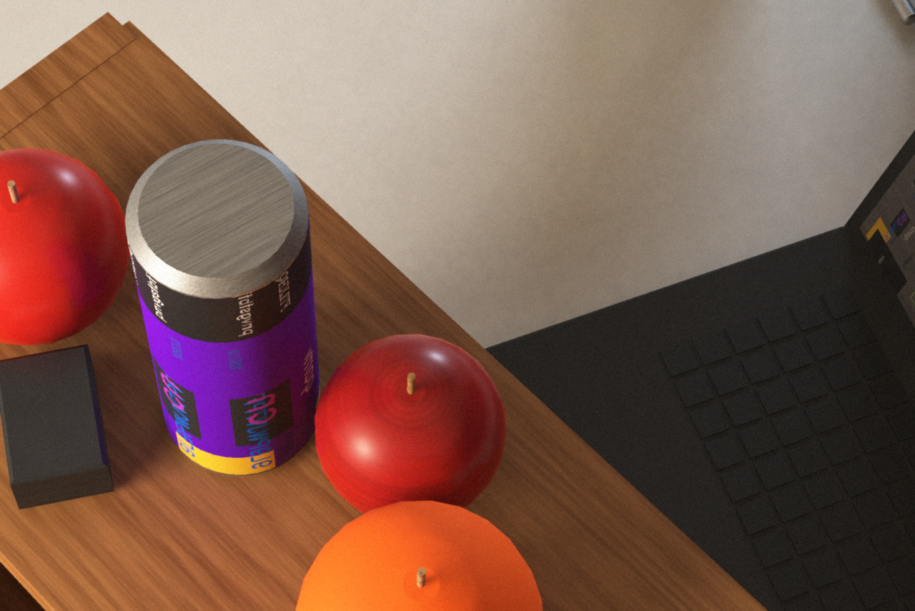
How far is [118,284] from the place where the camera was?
0.742m

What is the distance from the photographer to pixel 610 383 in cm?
114.9

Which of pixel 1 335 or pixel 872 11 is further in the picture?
pixel 872 11

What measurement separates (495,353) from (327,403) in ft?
1.488

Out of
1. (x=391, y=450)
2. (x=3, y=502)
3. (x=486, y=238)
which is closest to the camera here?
(x=391, y=450)

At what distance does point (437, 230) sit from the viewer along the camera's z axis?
120.4cm

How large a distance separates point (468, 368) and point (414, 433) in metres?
0.031

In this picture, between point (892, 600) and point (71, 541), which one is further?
point (892, 600)

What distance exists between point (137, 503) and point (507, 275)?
482 mm

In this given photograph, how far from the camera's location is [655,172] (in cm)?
122.5

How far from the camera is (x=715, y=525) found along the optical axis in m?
1.113

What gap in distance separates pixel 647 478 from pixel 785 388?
9.1 centimetres

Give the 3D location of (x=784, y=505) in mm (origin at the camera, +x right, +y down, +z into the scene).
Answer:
(166, 101, 1118)

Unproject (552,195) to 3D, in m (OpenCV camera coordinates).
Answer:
(0.053, -0.061, 1.216)

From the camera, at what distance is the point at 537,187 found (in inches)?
47.97

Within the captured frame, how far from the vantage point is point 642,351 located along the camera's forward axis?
115.8cm

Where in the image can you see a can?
(228, 302)

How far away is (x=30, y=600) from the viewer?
0.899 meters
